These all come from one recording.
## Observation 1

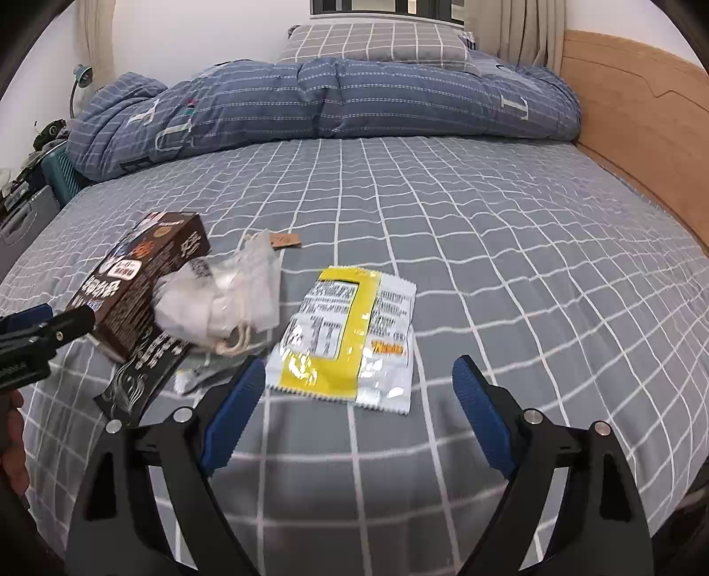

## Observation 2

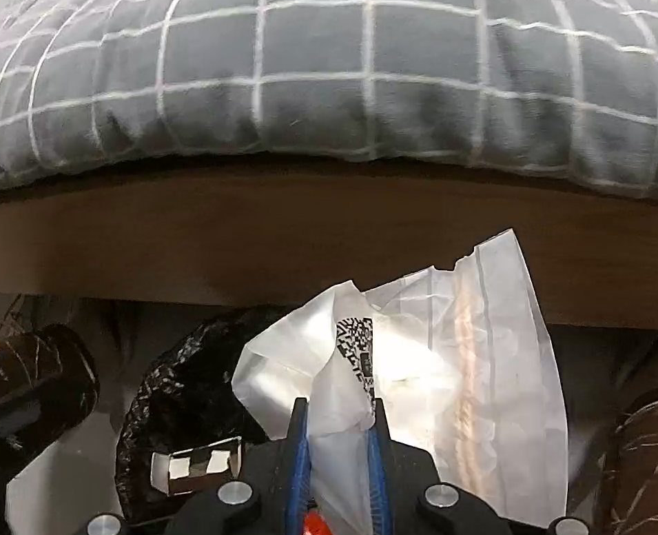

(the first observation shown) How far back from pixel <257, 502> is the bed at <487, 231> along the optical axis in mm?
176
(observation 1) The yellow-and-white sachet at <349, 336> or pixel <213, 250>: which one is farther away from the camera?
pixel <213, 250>
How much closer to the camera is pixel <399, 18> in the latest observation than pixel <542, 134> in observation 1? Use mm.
507
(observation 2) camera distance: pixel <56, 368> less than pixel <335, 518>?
Nope.
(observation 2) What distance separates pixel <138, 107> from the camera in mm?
184
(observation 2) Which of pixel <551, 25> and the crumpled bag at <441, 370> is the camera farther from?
pixel <551, 25>
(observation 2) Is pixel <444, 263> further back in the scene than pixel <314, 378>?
Yep.
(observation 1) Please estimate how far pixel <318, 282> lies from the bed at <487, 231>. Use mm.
194
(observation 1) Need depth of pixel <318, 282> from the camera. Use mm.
200
